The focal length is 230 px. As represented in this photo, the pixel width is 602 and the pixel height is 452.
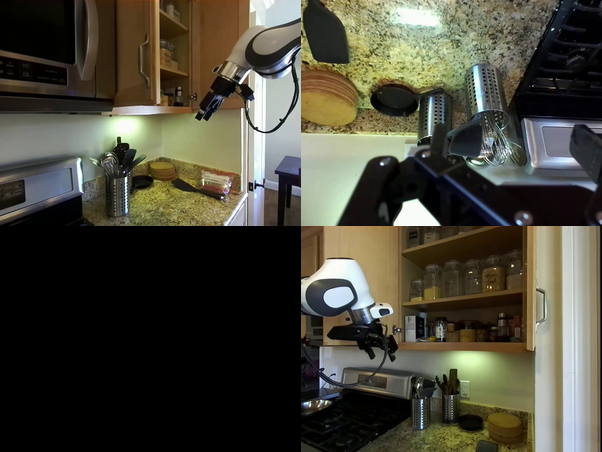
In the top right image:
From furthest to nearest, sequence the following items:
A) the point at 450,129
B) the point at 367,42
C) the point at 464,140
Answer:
the point at 450,129, the point at 367,42, the point at 464,140

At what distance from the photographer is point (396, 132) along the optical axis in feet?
2.73

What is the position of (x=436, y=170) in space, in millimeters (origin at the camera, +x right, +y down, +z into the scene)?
(-6, 25, 102)

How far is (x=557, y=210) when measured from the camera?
81 millimetres

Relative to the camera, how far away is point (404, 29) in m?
0.61

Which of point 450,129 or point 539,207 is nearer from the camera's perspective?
point 539,207

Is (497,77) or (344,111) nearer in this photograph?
(497,77)

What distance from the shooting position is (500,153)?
694mm

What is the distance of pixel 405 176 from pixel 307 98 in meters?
0.70

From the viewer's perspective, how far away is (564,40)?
61.5cm

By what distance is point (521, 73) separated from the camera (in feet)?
2.43

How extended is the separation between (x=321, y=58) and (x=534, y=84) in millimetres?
647

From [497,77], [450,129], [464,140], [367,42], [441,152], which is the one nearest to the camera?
[441,152]

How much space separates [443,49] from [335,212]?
556mm

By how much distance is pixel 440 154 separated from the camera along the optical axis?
11.7 cm

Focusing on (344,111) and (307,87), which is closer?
(307,87)

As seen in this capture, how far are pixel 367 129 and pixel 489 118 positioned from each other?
0.44 meters

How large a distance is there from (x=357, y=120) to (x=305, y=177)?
0.23 m

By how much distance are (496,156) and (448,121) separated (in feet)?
0.63

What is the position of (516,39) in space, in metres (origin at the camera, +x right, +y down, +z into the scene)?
(0.182, -0.206, 0.634)

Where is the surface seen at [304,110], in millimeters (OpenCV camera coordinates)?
(-451, -6, 741)

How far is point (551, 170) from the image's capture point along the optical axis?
0.68m

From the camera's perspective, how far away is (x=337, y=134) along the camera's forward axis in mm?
824
